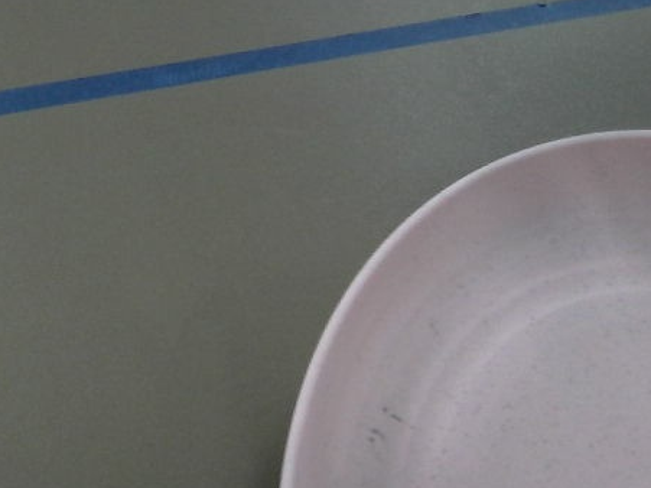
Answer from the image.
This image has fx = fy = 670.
Straight-line distance, the surface at (516, 133) to the surface at (578, 57)? Reply in plain English. -> The Euclidean distance from the surface at (516, 133) to the surface at (578, 57) measures 45 mm.
Are the camera and the surface at (477, 443) more than 100 mm apart? -> yes
Tell me the distance from the camera to the surface at (578, 57). Reply in plain English. -> In camera coordinates, the surface at (578, 57) has a depth of 253 mm.
